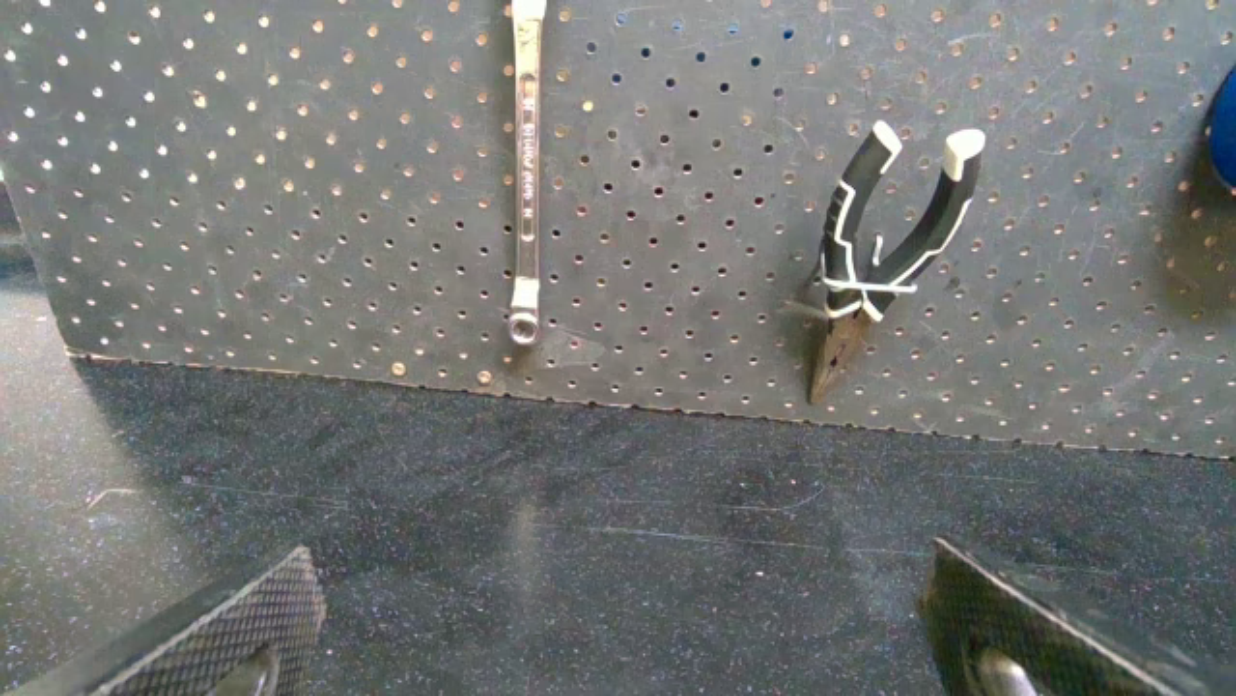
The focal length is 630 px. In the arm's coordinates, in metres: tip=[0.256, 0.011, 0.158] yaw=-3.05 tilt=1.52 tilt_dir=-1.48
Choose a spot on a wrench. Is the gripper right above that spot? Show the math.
Wrench: pixel (522, 174)
Going straight down, the gripper lands: below the picture
Error right in the picture ≈ -0.057 m
Error up in the picture ≈ 0.249 m
Picture right, in the arm's axes = (cos(yaw), sin(yaw)) = (cos(-3.05), sin(-3.05)) = (-0.996, -0.091)
Picture up, in the arm's axes = (-sin(yaw), cos(yaw)) = (0.091, -0.996)
Move = error right × picture right + error up × picture up = -0.057 × (-0.996, -0.091) + 0.249 × (0.091, -0.996) = (0.079, -0.243) m
New position = tip + move = (0.256, 0.011) + (0.079, -0.243) = (0.335, -0.232) m
Length of the move = √(0.079² + (-0.243)²) = 0.256 m
Lined up (within 0.02 m)? 0.256 ≥ 0.02, so no
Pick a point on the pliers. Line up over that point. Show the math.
Pliers: pixel (844, 213)
Going straight down, the gripper lands: below the picture
Error right in the picture ≈ 0.095 m
Error up in the picture ≈ 0.217 m
Picture right, in the arm's axes = (cos(yaw), sin(yaw)) = (cos(-3.05), sin(-3.05)) = (-0.996, -0.091)
Picture up, in the arm's axes = (-sin(yaw), cos(yaw)) = (0.091, -0.996)
Move = error right × picture right + error up × picture up = 0.095 × (-0.996, -0.091) + 0.217 × (0.091, -0.996) = (-0.075, -0.225) m
New position = tip + move = (0.256, 0.011) + (-0.075, -0.225) = (0.181, -0.214) m
Length of the move = √((-0.075)² + (-0.225)²) = 0.237 m
Lined up before moving (within 0.02 m)? 0.237 ≥ 0.02, so no
